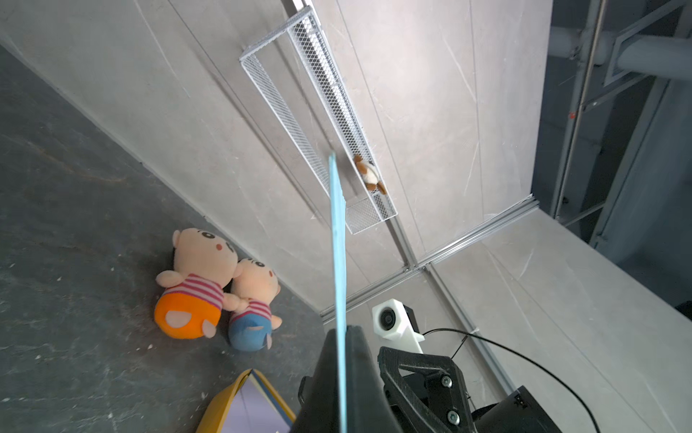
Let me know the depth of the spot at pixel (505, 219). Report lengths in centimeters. 95.1 cm
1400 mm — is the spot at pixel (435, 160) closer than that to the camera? yep
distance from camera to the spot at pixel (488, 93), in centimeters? 64.9 cm
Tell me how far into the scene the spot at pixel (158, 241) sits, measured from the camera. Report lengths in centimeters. 43.3 cm
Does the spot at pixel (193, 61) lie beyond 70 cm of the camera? nope
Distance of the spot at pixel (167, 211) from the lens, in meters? 0.484 m
